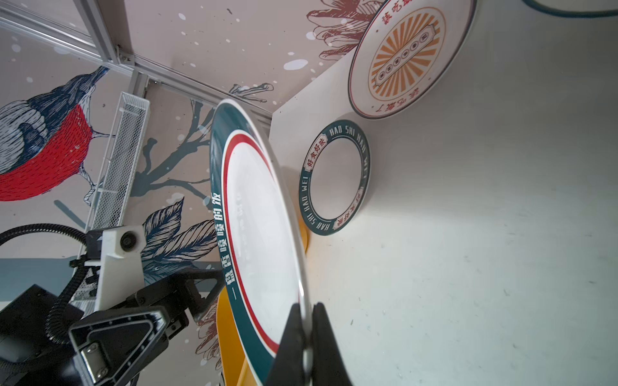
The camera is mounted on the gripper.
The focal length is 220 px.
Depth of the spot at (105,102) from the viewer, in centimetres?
About 53.9 cm.
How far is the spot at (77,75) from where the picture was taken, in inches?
About 20.2 in.
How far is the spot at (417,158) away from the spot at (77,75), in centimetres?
About 75.4 cm.
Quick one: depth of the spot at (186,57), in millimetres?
About 533 mm.
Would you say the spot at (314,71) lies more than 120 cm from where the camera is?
No.
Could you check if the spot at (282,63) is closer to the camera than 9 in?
No.
